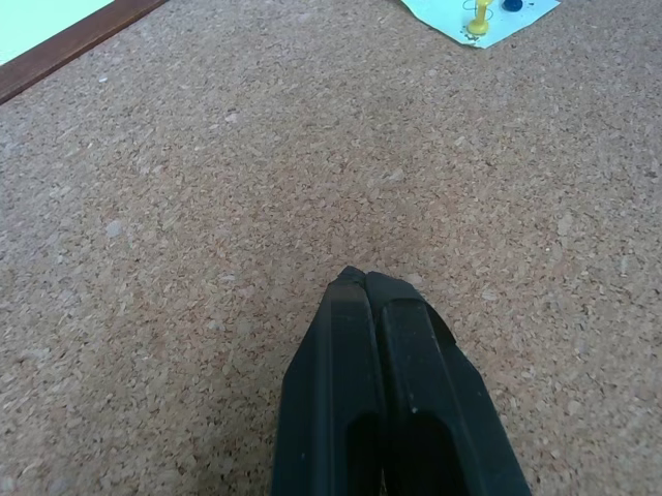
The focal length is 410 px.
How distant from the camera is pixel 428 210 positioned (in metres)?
0.119

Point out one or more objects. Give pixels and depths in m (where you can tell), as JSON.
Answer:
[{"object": "yellow pushpin", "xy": [478, 18], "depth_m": 0.156}, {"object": "blue pushpin", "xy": [514, 5]}]

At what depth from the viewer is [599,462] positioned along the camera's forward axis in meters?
0.084

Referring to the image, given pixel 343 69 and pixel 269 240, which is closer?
pixel 269 240

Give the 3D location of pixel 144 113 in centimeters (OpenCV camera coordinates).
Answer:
(-6.7, -5.0, 14.5)

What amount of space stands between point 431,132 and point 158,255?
9.4 cm

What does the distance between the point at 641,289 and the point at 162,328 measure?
0.404 ft

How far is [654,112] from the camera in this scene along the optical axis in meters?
0.136

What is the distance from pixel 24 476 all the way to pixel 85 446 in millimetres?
13

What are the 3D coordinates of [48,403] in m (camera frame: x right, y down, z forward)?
(-0.067, 0.036, 0.095)

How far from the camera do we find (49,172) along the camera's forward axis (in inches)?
5.22

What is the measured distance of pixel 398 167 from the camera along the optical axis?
0.127m

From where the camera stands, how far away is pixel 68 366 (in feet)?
0.326

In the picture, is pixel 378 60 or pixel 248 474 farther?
pixel 378 60

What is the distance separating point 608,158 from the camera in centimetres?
12.6

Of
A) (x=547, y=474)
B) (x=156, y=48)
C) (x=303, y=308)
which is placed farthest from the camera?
(x=156, y=48)

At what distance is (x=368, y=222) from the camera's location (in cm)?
11.7

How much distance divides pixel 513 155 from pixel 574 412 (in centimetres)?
7.7
